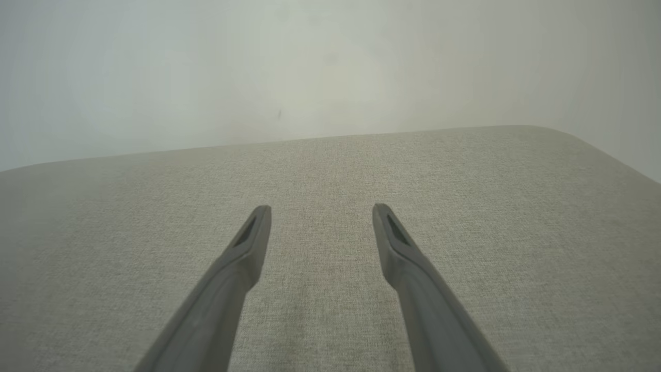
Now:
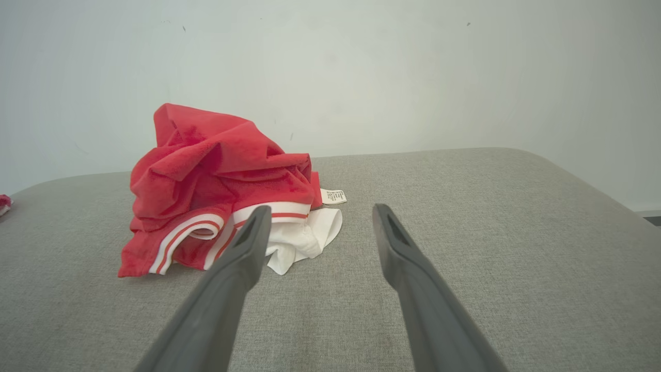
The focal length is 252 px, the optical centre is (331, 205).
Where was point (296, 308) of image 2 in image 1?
[268, 370]
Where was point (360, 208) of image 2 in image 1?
[360, 208]
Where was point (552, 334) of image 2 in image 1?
out of view
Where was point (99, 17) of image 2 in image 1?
out of view
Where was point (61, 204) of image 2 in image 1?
[3, 203]
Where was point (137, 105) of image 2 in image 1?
[99, 80]
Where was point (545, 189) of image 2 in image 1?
[594, 179]
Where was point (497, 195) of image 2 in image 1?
[538, 188]
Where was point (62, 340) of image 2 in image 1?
out of view
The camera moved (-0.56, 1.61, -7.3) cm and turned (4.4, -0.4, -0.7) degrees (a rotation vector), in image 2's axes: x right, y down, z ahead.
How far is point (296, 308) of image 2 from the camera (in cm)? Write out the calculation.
Match in image 1: (268, 370)
Lens distortion: small
Without the rotation = (268, 370) rotated by (-4.4, 0.4, 0.7) degrees = (264, 398)
Shift in y = 398 - 308 = 90 px
Pixels from centre = 398 - 205 = 193 px
Depth = (focal length * move down - pixels from centre * move ahead) / shift = (252 * 1.61 - 193 * (-7.3)) / 90 = (405.72 - (-1408.9)) / 90 = 1814.62 / 90 = 20.2 cm
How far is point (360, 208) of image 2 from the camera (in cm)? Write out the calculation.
Match in image 1: (360, 208)
Lens distortion: small
Without the rotation = (360, 208) rotated by (-4.4, 0.4, 0.7) degrees = (362, 228)
Shift in y = 228 - 208 = 20 px
Pixels from centre = 228 - 205 = 23 px
Depth = (focal length * move down - pixels from centre * move ahead) / shift = (252 * 1.61 - 23 * (-7.3)) / 20 = (405.72 - (-167.9)) / 20 = 573.62 / 20 = 28.7 cm
